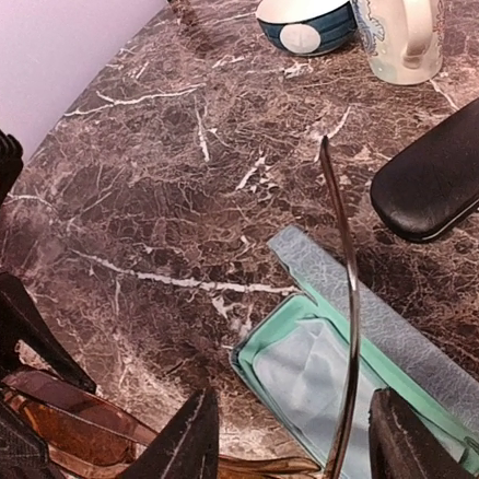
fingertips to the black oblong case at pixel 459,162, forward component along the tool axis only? 16.3 cm.
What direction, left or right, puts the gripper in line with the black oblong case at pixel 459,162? Right.
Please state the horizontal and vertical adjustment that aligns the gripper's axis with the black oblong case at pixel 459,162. Right: 11.0 cm, up: 2.0 cm.
